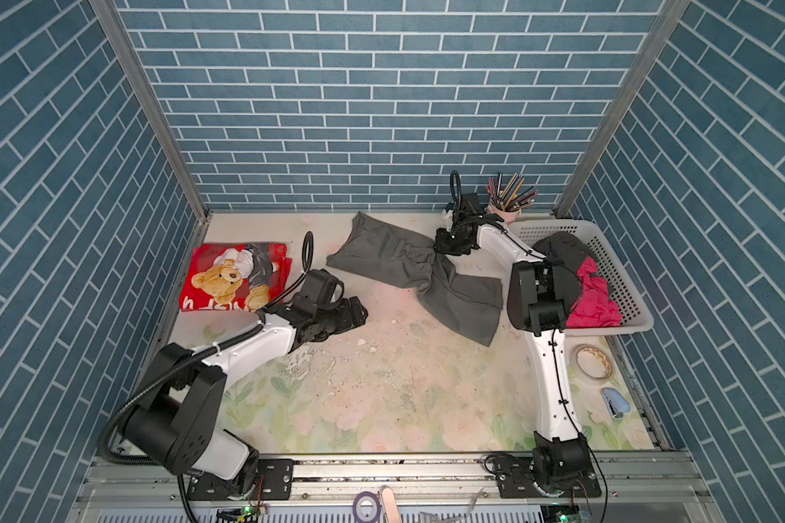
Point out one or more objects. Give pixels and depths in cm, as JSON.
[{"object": "white perforated plastic basket", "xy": [636, 317], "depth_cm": 91.4}, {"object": "purple tape roll", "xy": [365, 493], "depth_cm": 74.1}, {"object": "small blue object", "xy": [617, 405], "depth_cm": 82.5}, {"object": "pink tape piece", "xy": [390, 504], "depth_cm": 70.1}, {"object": "aluminium base rail", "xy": [436, 501], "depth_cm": 73.4}]
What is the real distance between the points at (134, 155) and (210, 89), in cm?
24.6
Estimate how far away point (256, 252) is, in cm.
106.0
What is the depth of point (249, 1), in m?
0.798
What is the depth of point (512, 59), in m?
0.896
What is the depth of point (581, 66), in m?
0.911
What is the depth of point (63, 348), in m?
0.697
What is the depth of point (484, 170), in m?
1.147
